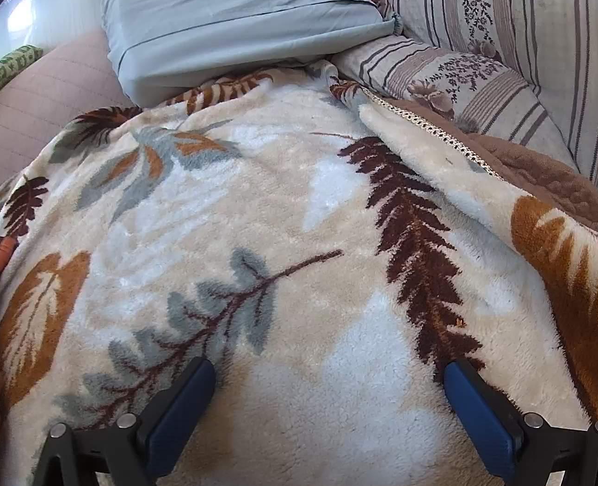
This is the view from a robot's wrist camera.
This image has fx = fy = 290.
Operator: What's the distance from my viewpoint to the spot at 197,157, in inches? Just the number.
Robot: 8.1
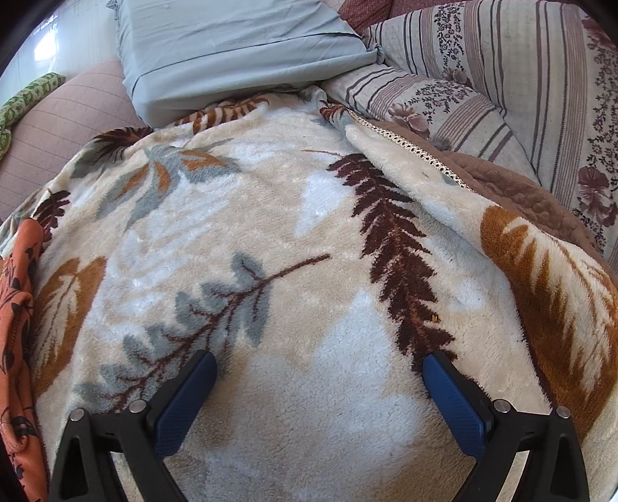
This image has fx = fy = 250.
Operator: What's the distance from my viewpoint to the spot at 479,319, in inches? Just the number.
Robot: 4.4
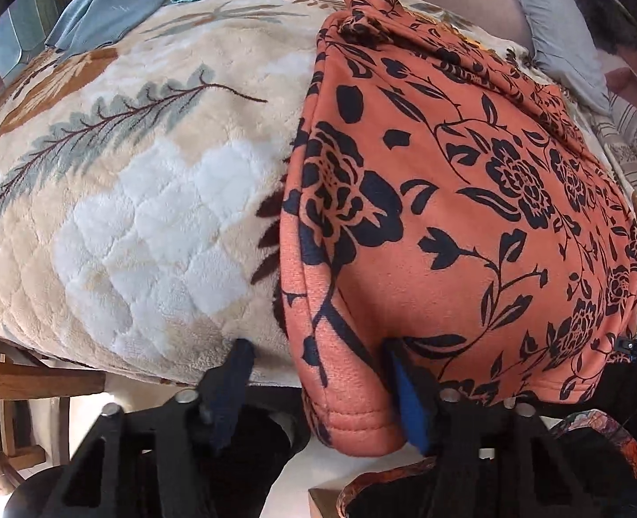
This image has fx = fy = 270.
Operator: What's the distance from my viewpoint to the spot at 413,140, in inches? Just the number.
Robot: 5.0
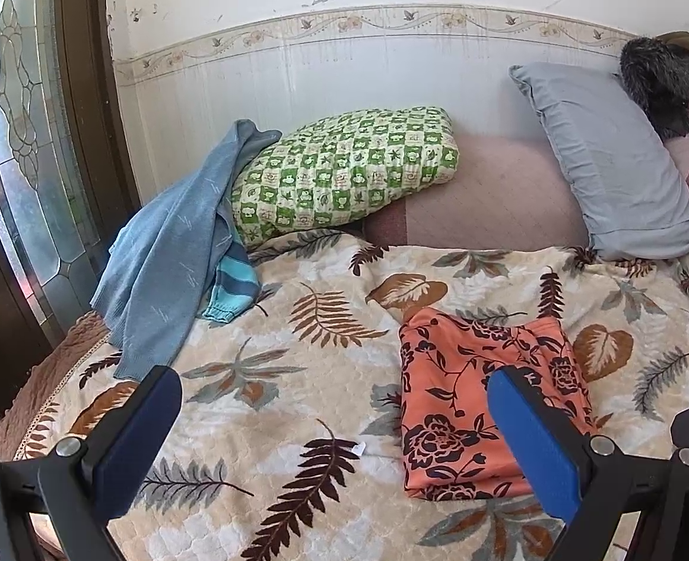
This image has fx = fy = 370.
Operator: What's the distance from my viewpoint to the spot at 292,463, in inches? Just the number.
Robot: 14.4
